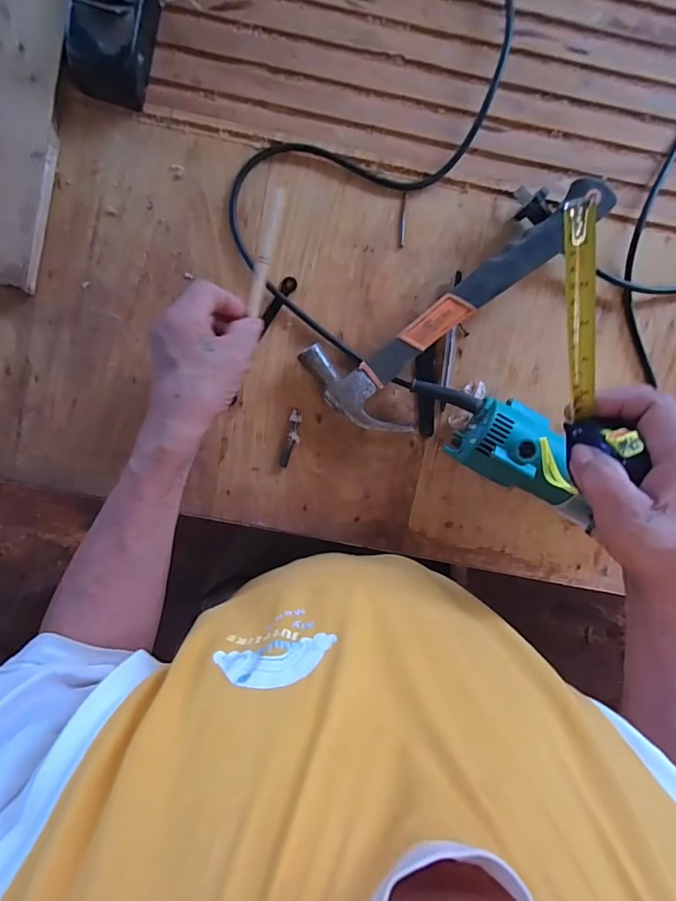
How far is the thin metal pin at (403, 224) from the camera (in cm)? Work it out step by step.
Endpoints: (404, 193), (400, 248)
True size ≈ 5.6 cm
Size in pixels = √((404 − 400)² + (248 − 193)²) = 55 px
Focal length ≈ 450 px
Depth = focal length × true size / size in pixels = 450 × 5.6 / 55 = 45.8 cm
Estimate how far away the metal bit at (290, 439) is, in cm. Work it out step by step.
Endpoints: (298, 410), (282, 469)
True size ≈ 6.5 cm
Size in pixels = √((298 − 282)² + (469 − 410)²) = 61 px
Depth = focal length × true size / size in pixels = 450 × 6.5 / 61 = 48.0 cm
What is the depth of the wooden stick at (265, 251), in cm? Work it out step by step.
Endpoints: (279, 186), (253, 317)
True size ≈ 12.1 cm
Size in pixels = √((279 − 253)² + (317 − 186)²) = 134 px
Depth = focal length × true size / size in pixels = 450 × 12.1 / 134 = 40.6 cm
